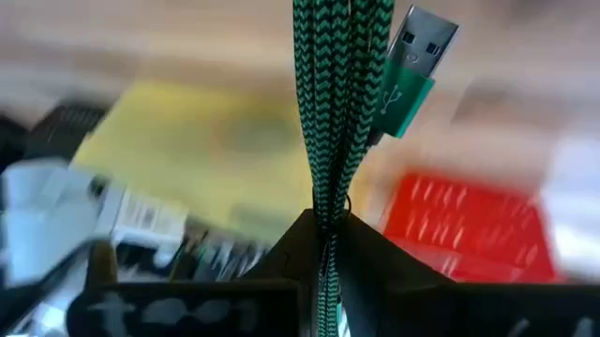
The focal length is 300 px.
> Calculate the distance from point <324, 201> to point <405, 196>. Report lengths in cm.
Approx. 13.5 centimetres
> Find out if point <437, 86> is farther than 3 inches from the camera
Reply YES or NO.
YES
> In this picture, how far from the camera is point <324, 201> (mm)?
Approx. 93 millimetres
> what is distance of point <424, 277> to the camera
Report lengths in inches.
Approx. 2.4 inches
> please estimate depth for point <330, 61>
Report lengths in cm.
Approx. 8.0 centimetres
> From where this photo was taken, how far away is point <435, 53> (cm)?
Approx. 9.4 centimetres
